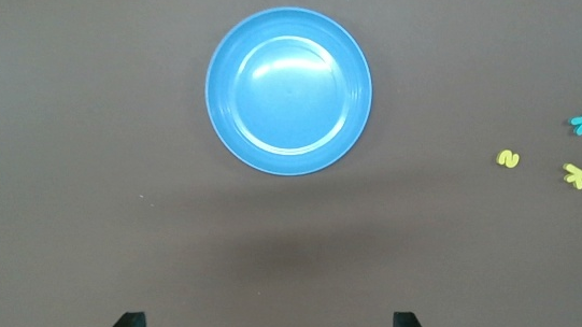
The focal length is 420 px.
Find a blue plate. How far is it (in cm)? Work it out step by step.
Location: (231, 110)
Edges: (229, 32), (348, 150)
Apparent size = √((348 - 229)² + (150 - 32)²) = 168 px
Real size ≈ 19.8 cm
Depth = focal length × real size / apparent size = 420 × 19.8 / 168 = 49.5 cm
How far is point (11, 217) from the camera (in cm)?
54.8
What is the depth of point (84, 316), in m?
0.57
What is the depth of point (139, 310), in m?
0.56
